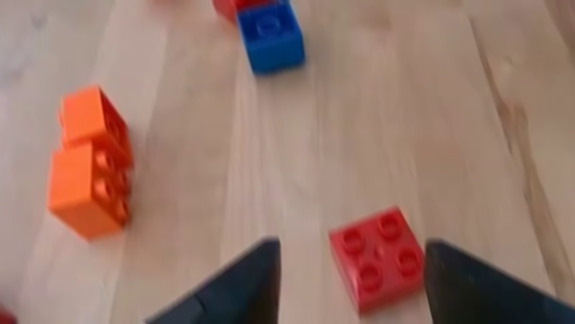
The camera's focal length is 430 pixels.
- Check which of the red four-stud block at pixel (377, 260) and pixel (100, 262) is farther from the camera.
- Pixel (100, 262), by depth.
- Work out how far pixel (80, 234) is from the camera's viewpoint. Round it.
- It's roughly 21 cm from the lens.
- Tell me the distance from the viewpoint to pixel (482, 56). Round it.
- Close to 24 cm.
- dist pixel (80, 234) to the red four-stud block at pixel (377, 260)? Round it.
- My estimate is 14 cm.
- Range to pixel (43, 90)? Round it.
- It's roughly 28 cm from the lens.
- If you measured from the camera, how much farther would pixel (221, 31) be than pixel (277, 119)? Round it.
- Looks like 5 cm.
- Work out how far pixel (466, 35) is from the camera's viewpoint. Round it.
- 25 cm or so.
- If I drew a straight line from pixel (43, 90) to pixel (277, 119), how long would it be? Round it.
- My estimate is 15 cm.
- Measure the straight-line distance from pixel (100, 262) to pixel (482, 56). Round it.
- My estimate is 23 cm.
